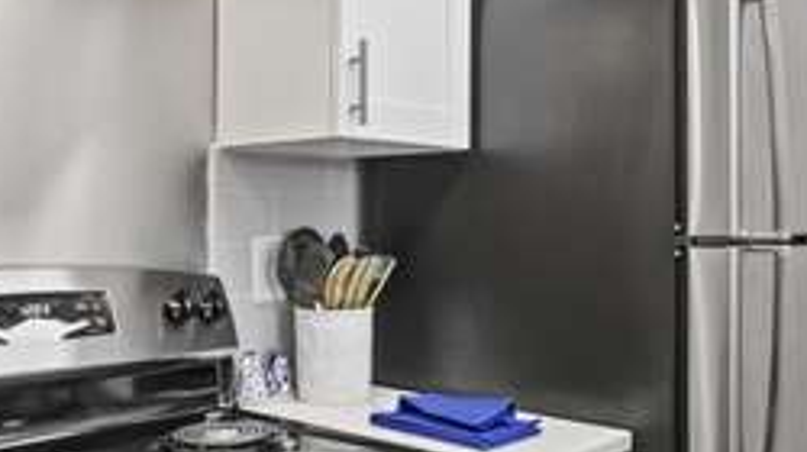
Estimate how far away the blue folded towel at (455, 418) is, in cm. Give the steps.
Opposite edges: (370, 416), (541, 426)
Physical span: about 30.3 cm
Span in the image = sqrt((541 - 370)^2 + (426 - 416)^2) = 171 px
Focal length: about 870 px
Distance from the camera = focal length * physical span / span in the image = 870 * 30.3 / 171 = 154.2 cm
